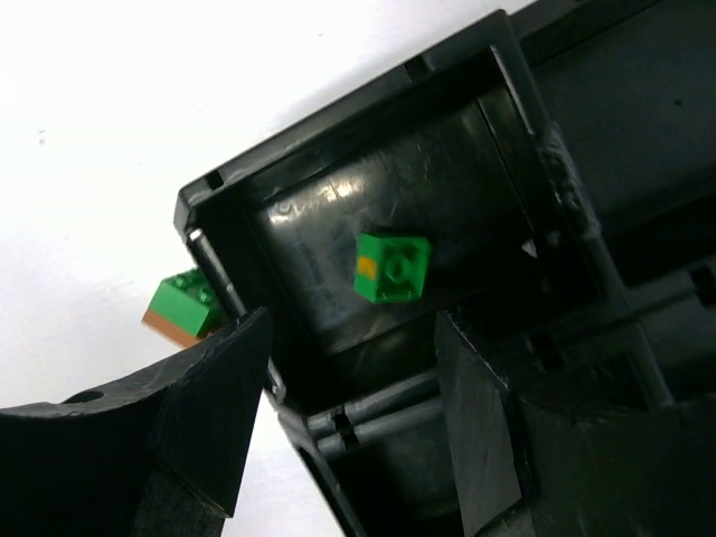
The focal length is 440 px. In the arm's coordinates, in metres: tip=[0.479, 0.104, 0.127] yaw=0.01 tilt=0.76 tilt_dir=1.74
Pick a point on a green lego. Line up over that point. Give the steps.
Green lego: pixel (392, 263)
Spot straight below the gripper: (380, 284)
Offset right in the picture ≈ 0.005 m
Offset up in the picture ≈ 0.010 m
Picture right, in the arm's axes = (cos(yaw), sin(yaw)) = (cos(0.01), sin(0.01)) = (1.000, 0.010)
Picture up, in the arm's axes = (-sin(yaw), cos(yaw)) = (-0.010, 1.000)
Move = offset right × picture right + offset up × picture up = 0.005 × (1.000, 0.010) + 0.010 × (-0.010, 1.000) = (0.005, 0.010) m
Goal = tip + move = (0.479, 0.104) + (0.005, 0.010) = (0.484, 0.114) m
Length of the move = √(0.005² + 0.010²) = 0.011 m
Lined up before the move (within 0.02 m)? 0.011 < 0.02, so yes
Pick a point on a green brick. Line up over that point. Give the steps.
Green brick: pixel (185, 301)
Spot straight below the gripper: (380, 284)
Offset right in the picture ≈ -0.107 m
Offset up in the picture ≈ -0.012 m
Picture right, in the arm's axes = (cos(yaw), sin(yaw)) = (cos(0.01), sin(0.01)) = (1.000, 0.010)
Picture up, in the arm's axes = (-sin(yaw), cos(yaw)) = (-0.010, 1.000)
Move = offset right × picture right + offset up × picture up = -0.107 × (1.000, 0.010) + (-0.012) × (-0.010, 1.000) = (-0.107, -0.013) m
Goal = tip + move = (0.479, 0.104) + (-0.107, -0.013) = (0.372, 0.091) m
Length of the move = √((-0.107)² + (-0.013)²) = 0.108 m
Lined up before the move (within 0.02 m)? 0.108 ≥ 0.02, so no
